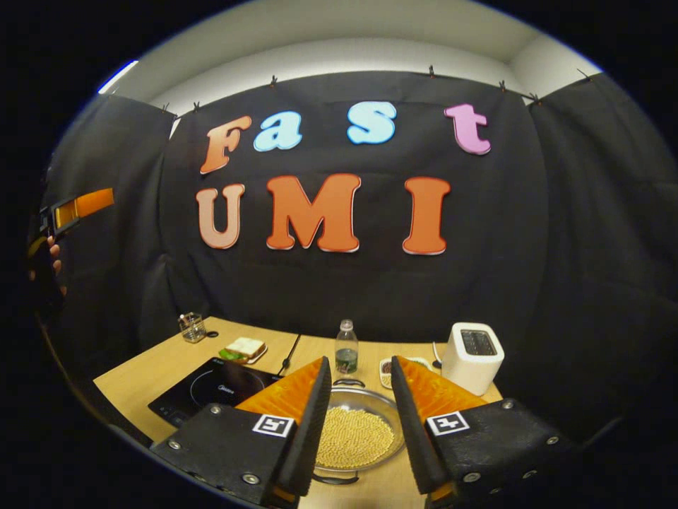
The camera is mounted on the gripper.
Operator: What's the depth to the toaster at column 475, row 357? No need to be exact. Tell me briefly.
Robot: The camera is separated from the toaster at column 475, row 357 by 38 cm.
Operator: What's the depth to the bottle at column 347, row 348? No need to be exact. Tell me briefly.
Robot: The camera is separated from the bottle at column 347, row 348 by 50 cm.
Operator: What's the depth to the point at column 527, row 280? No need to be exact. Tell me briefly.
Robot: The camera is separated from the point at column 527, row 280 by 59 cm.
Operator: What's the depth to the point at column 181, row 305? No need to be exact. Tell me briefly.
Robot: The camera is separated from the point at column 181, row 305 by 97 cm.
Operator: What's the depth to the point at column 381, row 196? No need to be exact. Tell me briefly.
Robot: The camera is separated from the point at column 381, row 196 by 69 cm.
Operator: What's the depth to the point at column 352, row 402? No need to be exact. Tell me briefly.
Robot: The camera is separated from the point at column 352, row 402 by 40 cm.
